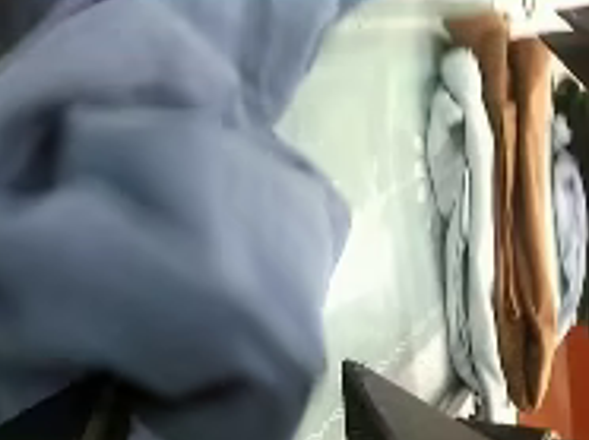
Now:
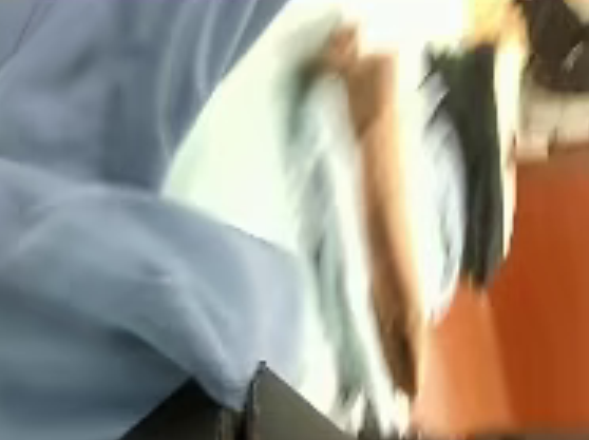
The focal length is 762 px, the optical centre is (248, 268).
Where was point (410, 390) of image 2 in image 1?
[524, 388]
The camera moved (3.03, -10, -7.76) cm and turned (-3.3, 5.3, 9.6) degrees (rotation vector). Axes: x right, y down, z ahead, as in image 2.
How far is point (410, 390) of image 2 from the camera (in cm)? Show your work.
In image 1: (524, 388)
Lens distortion: small
Without the rotation = (524, 388) rotated by (3.3, -5.3, -9.6) degrees = (457, 301)
Disparity in y = 301 − 390 = -89 px
Pixels from centre = 301 − 268 = 33 px
Depth = (focal length × move down − pixels from centre × move ahead) / disparity = (762 × (-10) − 33 × (-7.76)) / (-89) = (-7620 − (-256.08)) / (-89) = -7363.92 / (-89) = 82.7 cm
